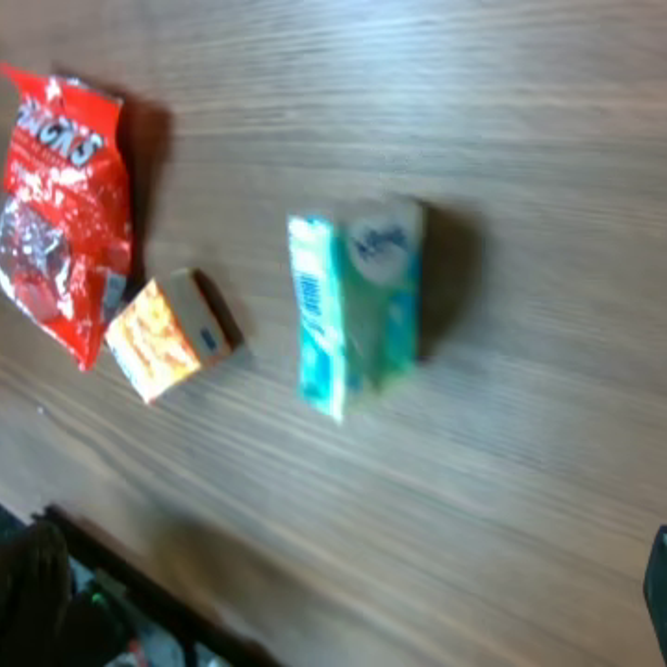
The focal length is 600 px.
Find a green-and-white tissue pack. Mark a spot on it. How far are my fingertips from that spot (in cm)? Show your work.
Where the fingertips would meet: pixel (356, 553), depth ≈ 9.5 cm
Green-and-white tissue pack: pixel (356, 243), depth ≈ 20.4 cm
Forward = object depth − fingertip depth = 20.4 − 9.5 = 10.9 cm
Right of the fingertips ≈ 0.0 cm
Down from the fingertips ≈ -6.5 cm
Distance = √(forward² + right² + down²) = √(10.9² + 0.0² + (-6.5)²) = 12.7 cm
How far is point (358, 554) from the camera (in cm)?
32.0
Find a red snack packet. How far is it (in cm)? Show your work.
Pixel: (63, 225)
Opposite edges: (58, 340), (69, 79)
Size in the image = √((69 − 58)² + (340 − 79)²) = 261 px
Actual size ≈ 14.6 cm
Distance = focal length × actual size ÷ size in the image = 600 × 14.6 ÷ 261 = 33.6 cm
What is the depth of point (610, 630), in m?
0.239
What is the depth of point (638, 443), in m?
0.208
